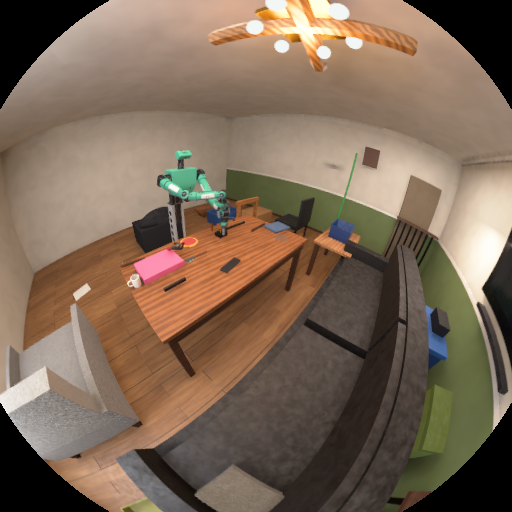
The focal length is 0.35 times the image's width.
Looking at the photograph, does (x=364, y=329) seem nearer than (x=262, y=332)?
Yes

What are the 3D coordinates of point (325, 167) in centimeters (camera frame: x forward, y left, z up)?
(329.0, -149.2, 190.0)

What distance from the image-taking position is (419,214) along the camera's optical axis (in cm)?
227.4

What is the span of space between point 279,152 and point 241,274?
370.4 cm

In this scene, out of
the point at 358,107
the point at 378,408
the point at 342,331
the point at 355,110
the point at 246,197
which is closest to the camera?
the point at 378,408

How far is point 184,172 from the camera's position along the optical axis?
1.685 m

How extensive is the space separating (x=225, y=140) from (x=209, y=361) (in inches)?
213.12

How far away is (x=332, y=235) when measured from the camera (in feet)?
7.912

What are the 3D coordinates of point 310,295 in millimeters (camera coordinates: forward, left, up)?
(2280, -735, -533)

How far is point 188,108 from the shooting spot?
2.875m

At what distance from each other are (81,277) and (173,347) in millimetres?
2624

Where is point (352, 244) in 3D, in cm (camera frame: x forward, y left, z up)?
(208.8, -126.3, 15.1)

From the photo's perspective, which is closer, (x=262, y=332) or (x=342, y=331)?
(x=342, y=331)

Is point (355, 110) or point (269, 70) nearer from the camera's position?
point (269, 70)

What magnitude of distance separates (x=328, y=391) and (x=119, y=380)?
175.6 centimetres

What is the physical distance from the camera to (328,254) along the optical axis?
10.588 feet

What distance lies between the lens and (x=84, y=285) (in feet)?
5.951

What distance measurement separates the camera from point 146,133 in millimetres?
2742

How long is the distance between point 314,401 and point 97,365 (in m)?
1.445

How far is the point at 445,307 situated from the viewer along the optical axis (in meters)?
1.308

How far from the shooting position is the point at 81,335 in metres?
0.738

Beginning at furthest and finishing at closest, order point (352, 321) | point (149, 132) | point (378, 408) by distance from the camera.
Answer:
point (149, 132), point (352, 321), point (378, 408)

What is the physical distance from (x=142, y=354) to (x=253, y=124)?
5261 millimetres
